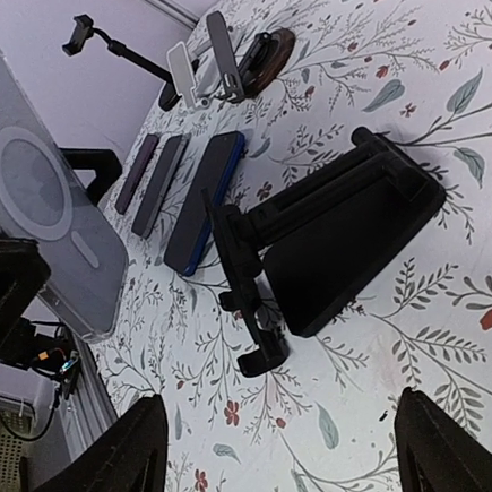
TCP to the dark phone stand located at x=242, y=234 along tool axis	107 mm.
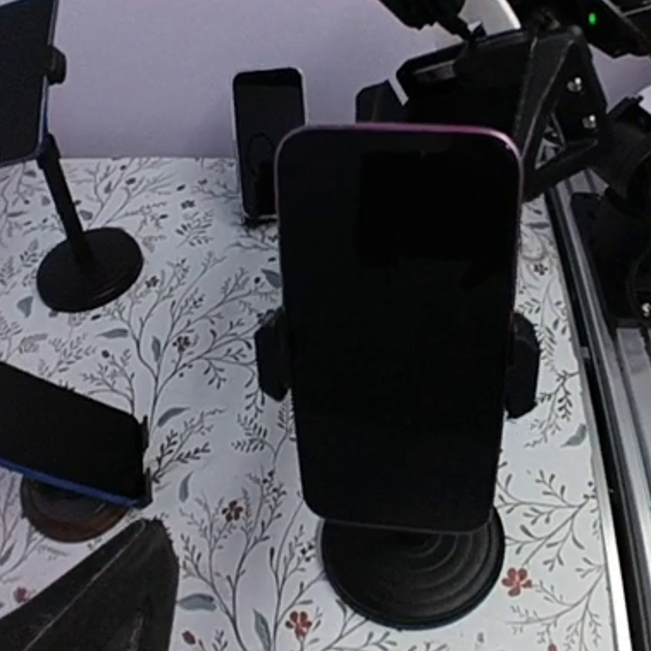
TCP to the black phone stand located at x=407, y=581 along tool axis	133 mm.
